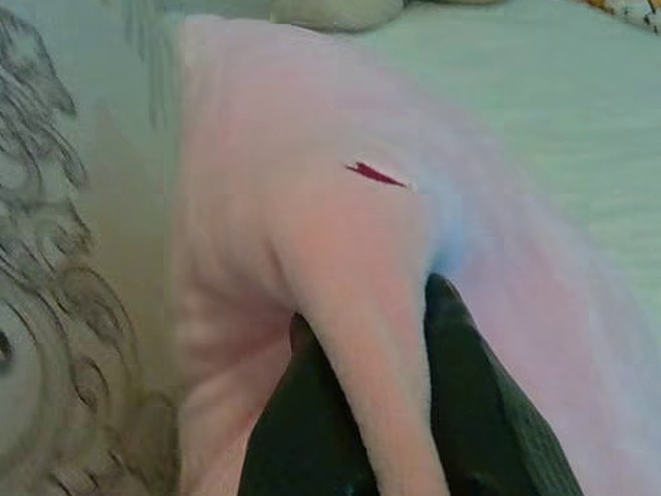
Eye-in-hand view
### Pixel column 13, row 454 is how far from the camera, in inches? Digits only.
5.2

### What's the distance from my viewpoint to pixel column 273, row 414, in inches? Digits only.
2.5

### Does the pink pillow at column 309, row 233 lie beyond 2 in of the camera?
yes

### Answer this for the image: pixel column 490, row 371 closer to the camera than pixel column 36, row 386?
yes

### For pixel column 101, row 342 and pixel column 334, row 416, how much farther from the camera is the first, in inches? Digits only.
4.2

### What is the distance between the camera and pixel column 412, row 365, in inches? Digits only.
2.5

